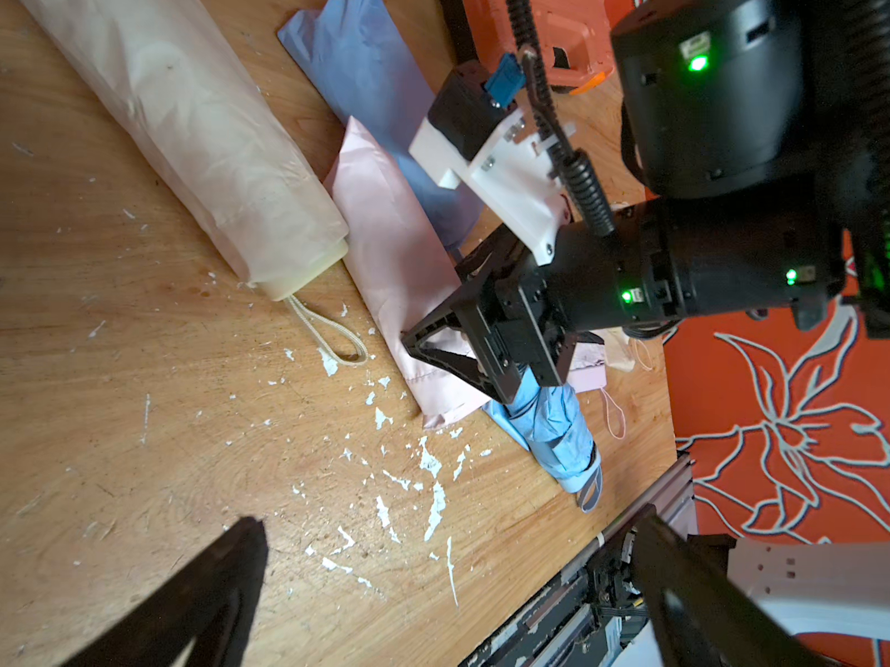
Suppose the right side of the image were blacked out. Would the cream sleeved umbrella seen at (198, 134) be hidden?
No

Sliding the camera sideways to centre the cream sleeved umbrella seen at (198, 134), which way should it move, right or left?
Left

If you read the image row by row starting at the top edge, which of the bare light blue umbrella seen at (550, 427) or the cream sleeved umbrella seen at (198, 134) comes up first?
The cream sleeved umbrella

